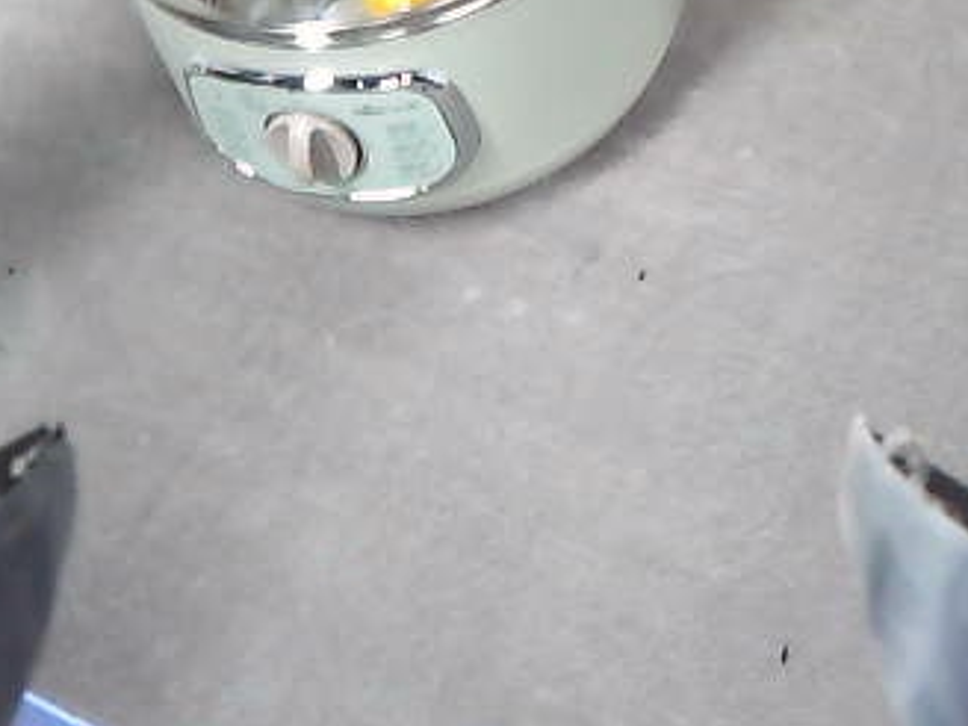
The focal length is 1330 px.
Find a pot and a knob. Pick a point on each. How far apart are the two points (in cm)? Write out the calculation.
Pot: at (447, 104), depth: about 50.8 cm
Knob: at (317, 149), depth: about 52.3 cm
Offset across the image: about 5.4 cm
Depth offset = 52.3 - 50.8 = 1.5 cm
Total distance = sqrt(offset across the image^2 + depth offset^2) = sqrt(5.4^2 + 1.5^2) = 5.6 cm
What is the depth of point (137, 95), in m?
0.68
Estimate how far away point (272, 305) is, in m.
0.59
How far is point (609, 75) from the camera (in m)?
0.55
